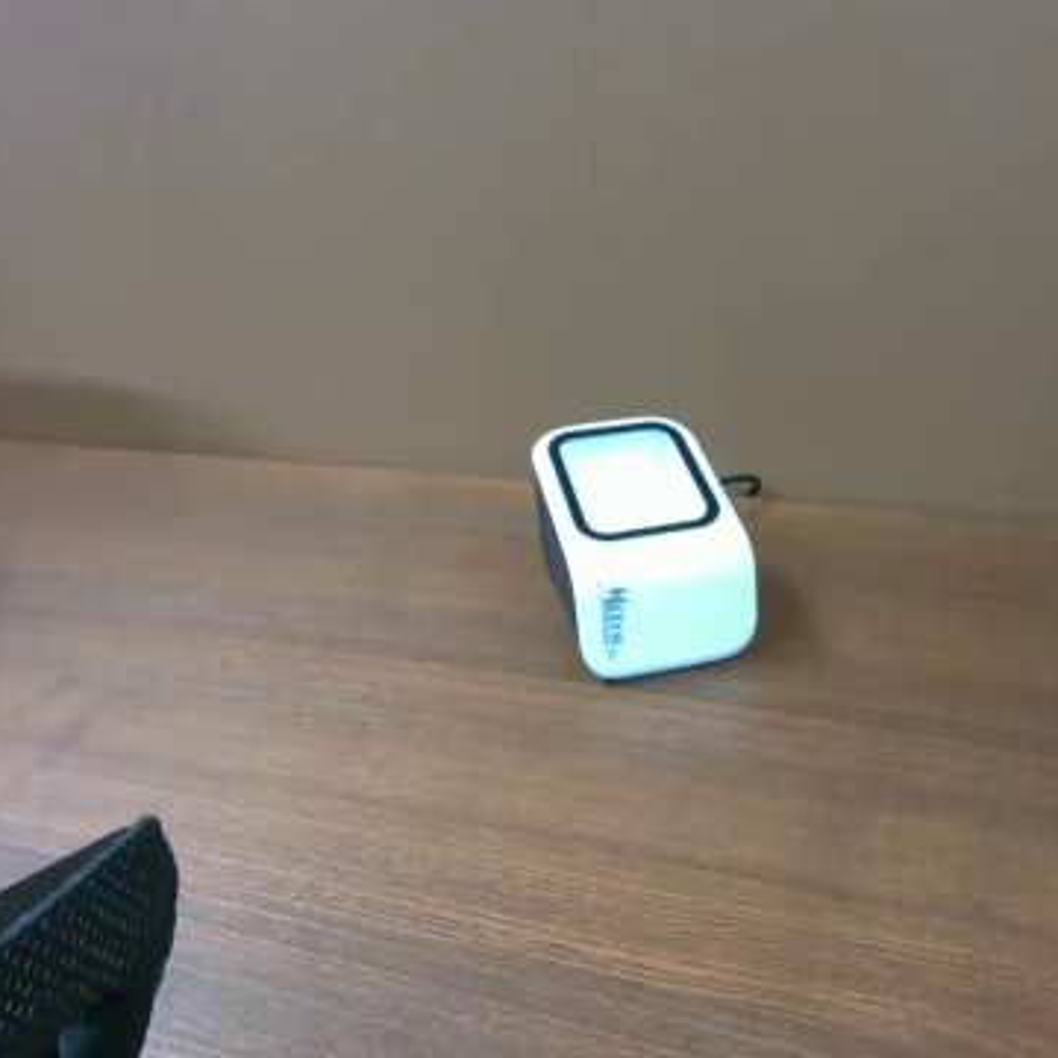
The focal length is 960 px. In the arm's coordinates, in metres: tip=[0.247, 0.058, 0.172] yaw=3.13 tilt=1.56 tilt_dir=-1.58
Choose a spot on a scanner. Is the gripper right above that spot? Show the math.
Scanner: pixel (642, 548)
Going straight down, the gripper lands: below the image
Offset right in the image ≈ -0.002 m
Offset up in the image ≈ 0.328 m
Image right, in the arm's axes = (cos(yaw), sin(yaw)) = (cos(3.13), sin(3.13)) = (-1.000, 0.012)
Image up, in the arm's axes = (-sin(yaw), cos(yaw)) = (-0.012, -1.000)
Move = offset right × image right + offset up × image up = -0.002 × (-1.000, 0.012) + 0.328 × (-0.012, -1.000) = (-0.002, -0.328) m
Goal = tip + move = (0.247, 0.058) + (-0.002, -0.328) = (0.245, -0.270) m
Length of the move = √((-0.002)² + (-0.328)²) = 0.328 m
Lined up (within 0.02 m)? 0.328 ≥ 0.02, so no
